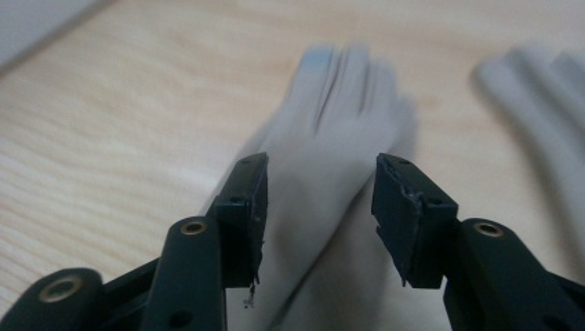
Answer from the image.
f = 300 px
Operator: what is distance of the spot at pixel 559,90 to the camera
(Unit: centimetres)
Robot: 17.8 centimetres.
Operator: what is distance of the spot at pixel 564,79 to the camera
(Unit: centimetres)
Robot: 18.4 centimetres.
Operator: what is distance of the spot at pixel 225,207 to the camera
(Unit: centimetres)
Robot: 7.0 centimetres.
Operator: what is distance of the spot at pixel 24,72 to the camera
(Unit: centimetres)
Robot: 19.5 centimetres.
